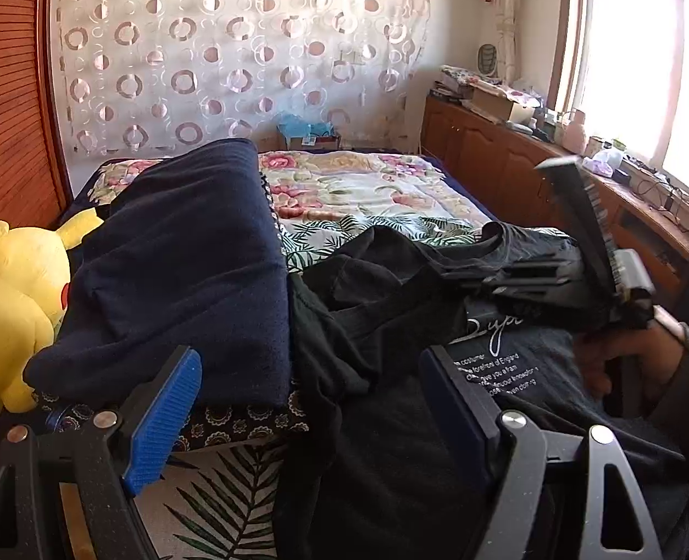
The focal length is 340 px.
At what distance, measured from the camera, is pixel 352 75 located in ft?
5.76

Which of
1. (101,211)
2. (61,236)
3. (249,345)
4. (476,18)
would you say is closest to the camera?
(249,345)

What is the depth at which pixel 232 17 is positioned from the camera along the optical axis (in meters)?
1.31

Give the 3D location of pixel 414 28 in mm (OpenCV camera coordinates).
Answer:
(485, -1553, 1658)

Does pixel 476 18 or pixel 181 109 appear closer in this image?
pixel 181 109

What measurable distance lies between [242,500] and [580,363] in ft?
0.89

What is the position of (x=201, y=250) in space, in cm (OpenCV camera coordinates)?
(-9.4, -1.9, 21.0)

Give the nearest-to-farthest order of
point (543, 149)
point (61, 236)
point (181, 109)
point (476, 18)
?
point (61, 236), point (543, 149), point (181, 109), point (476, 18)

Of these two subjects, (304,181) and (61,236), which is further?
(304,181)

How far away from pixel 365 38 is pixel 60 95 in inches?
70.54

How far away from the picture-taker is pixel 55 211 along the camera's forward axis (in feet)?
2.44

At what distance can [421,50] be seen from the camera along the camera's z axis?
177.4cm

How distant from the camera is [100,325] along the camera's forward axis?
16.9 cm

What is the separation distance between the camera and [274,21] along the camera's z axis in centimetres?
140.8

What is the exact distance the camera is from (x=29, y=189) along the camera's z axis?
1.905 ft

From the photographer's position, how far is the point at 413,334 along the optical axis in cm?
27.4

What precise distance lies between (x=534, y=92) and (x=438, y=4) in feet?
2.74

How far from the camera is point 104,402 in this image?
0.457 ft

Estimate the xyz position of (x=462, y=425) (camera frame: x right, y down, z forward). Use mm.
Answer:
(31, 37, 78)

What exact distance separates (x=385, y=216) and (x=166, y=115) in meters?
1.39

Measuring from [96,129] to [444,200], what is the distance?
1.82 m

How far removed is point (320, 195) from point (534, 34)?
1.81m

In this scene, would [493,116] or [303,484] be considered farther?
[493,116]
